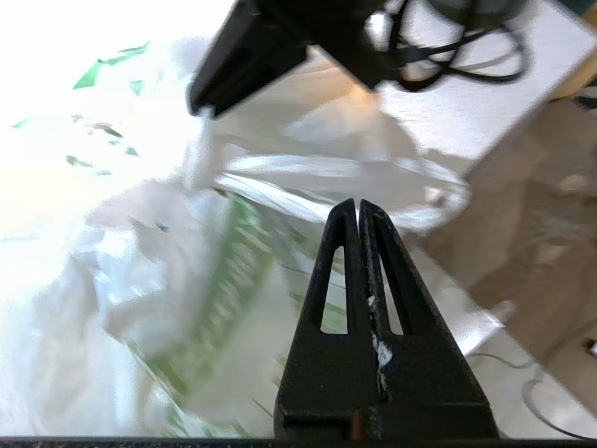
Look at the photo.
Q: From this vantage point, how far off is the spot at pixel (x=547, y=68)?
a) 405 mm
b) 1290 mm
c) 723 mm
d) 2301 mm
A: a
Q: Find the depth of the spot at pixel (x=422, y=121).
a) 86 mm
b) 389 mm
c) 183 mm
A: b
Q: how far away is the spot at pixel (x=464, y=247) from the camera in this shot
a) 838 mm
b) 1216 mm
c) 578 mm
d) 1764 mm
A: b
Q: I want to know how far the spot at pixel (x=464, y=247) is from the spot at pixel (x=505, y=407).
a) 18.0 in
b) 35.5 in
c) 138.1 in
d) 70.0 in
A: a
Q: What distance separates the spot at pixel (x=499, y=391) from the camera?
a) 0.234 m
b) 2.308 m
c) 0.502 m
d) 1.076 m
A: d
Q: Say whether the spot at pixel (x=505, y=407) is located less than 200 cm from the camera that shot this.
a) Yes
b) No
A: a
